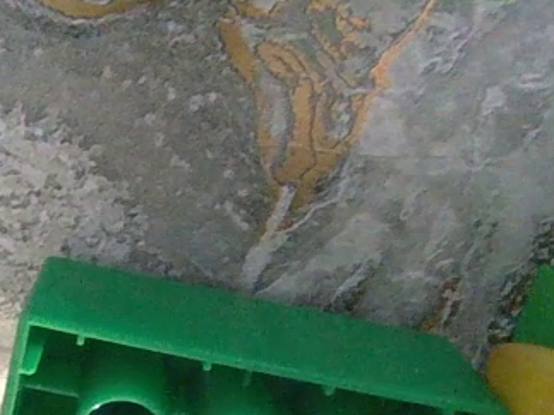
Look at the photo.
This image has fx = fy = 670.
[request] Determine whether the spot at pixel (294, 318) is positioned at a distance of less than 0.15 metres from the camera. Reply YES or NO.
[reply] YES
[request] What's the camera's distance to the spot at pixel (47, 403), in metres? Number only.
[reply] 0.097
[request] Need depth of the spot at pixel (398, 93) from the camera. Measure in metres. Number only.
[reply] 0.104
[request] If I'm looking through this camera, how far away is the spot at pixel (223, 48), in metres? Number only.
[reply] 0.097
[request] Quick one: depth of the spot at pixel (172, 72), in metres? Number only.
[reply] 0.096
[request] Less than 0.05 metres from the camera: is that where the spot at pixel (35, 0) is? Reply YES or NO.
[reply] NO
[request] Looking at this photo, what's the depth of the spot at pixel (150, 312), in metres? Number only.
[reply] 0.090
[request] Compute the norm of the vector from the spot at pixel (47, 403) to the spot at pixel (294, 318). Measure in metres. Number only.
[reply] 0.038
